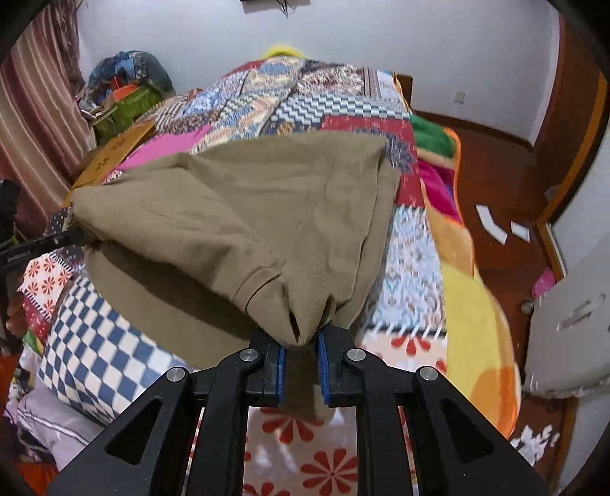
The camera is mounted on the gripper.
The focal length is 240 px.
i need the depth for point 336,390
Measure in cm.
It's about 6.7 cm away.

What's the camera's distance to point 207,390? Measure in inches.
Around 2.5 in.

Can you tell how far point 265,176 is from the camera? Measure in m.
0.259 m, roughly.

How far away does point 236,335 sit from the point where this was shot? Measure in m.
It's roughly 0.137 m from the lens.

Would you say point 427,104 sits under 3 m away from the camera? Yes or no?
Yes

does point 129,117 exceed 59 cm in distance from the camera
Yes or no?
Yes

